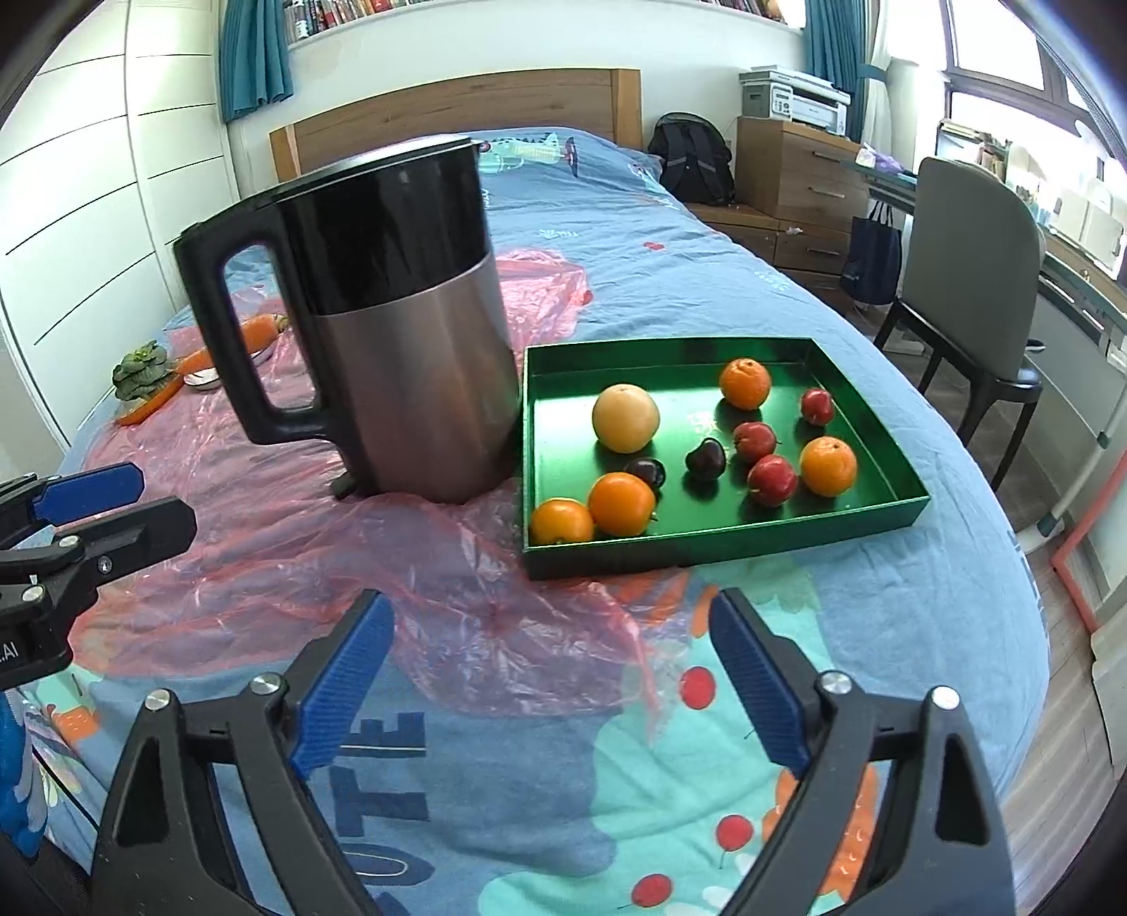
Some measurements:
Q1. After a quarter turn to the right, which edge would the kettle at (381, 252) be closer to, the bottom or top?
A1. top

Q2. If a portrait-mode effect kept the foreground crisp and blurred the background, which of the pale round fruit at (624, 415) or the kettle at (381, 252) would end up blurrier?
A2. the pale round fruit

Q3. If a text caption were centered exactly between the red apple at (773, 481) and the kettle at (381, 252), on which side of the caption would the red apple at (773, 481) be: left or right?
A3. right

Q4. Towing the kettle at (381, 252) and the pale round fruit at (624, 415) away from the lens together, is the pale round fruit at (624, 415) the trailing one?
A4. no

